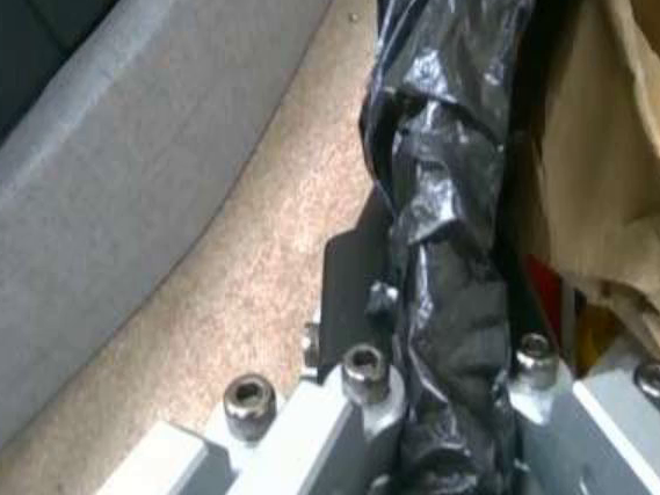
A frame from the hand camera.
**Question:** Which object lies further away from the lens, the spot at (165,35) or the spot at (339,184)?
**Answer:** the spot at (339,184)

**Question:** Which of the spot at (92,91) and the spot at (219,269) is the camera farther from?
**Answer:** the spot at (219,269)

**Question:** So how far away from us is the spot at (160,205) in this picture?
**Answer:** 19.6 inches

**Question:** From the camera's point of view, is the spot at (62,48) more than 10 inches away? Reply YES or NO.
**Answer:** YES

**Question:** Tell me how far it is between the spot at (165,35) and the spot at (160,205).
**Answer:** 4.6 inches

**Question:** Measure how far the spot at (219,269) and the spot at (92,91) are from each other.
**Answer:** 7.0 inches

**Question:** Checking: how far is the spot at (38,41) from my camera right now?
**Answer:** 15.6 inches

